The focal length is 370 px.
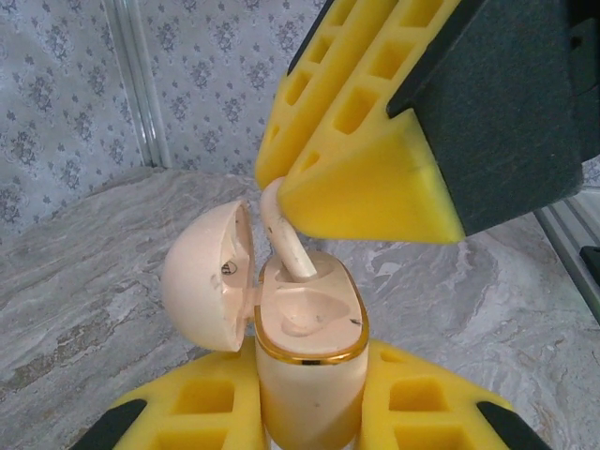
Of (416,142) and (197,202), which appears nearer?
(416,142)

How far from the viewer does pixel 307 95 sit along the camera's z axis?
3.69 inches

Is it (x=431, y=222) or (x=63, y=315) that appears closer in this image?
(x=431, y=222)

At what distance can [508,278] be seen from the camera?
1.349 ft

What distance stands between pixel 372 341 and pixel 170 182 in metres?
0.637

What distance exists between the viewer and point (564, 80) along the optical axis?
6.7cm

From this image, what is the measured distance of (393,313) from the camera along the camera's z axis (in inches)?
14.45

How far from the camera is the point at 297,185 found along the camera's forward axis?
0.081 metres

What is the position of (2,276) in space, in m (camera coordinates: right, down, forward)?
(-0.357, 0.060, 0.429)

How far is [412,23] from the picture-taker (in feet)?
0.242

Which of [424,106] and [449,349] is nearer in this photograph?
[424,106]

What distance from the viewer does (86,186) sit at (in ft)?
2.112

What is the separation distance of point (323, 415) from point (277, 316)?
19 mm

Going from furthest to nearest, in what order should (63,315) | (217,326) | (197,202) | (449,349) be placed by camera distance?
(197,202) > (63,315) > (449,349) > (217,326)

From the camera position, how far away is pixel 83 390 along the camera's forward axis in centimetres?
29.7

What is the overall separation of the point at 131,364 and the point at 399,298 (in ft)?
0.865

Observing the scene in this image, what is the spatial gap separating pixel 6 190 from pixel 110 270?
0.226m

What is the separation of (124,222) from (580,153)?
1.831 ft

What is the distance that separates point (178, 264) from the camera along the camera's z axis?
0.206 feet

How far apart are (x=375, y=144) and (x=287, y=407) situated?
0.162ft

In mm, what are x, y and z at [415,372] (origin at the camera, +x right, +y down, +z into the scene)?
(22, 28, 71)

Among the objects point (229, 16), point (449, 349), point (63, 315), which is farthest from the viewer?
point (229, 16)

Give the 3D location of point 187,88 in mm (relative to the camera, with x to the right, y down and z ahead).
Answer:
(-227, -267, 712)
